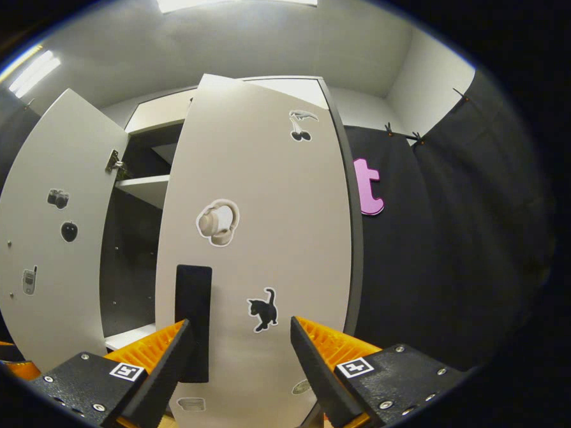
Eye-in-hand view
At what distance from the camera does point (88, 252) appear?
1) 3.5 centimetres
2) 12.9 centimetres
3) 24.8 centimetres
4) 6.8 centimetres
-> 3
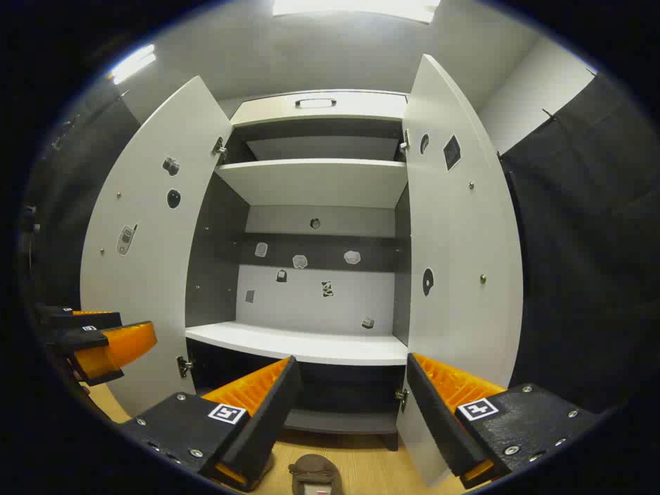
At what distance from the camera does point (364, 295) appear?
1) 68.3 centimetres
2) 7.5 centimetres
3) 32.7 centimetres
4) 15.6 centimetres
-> 1
